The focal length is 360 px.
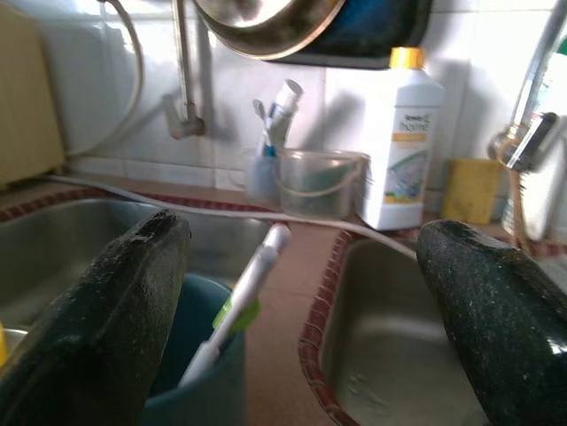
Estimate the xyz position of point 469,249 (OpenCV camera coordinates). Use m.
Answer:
(0.041, 0.009, 0.077)

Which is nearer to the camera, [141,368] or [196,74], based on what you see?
[141,368]

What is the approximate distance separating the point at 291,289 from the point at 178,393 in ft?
0.759

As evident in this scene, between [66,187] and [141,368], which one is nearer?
[141,368]

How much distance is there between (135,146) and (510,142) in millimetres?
607

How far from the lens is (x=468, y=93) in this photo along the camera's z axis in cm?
48.7

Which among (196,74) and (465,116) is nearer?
(465,116)

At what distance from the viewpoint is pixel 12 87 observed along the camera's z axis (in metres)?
0.575

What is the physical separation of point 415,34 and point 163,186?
470 mm

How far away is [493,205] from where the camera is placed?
1.659ft

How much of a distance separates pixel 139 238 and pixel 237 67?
540 millimetres

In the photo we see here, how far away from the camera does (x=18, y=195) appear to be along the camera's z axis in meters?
0.582

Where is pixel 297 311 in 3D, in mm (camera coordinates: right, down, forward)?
(12, 93, 317)

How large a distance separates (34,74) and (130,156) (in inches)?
8.03

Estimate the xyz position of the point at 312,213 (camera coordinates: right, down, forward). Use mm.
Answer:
(39, 8, 483)

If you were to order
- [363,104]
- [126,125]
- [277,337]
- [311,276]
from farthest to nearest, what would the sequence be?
[126,125] > [363,104] > [311,276] > [277,337]

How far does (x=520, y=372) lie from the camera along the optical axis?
6.1cm

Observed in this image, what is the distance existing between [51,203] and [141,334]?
2.056 feet

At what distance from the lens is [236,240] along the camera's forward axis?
21.95 inches

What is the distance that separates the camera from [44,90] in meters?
0.633

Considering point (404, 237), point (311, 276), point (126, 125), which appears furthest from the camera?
point (126, 125)

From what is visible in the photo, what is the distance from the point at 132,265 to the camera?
6.6cm

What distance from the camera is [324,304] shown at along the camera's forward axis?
0.334m
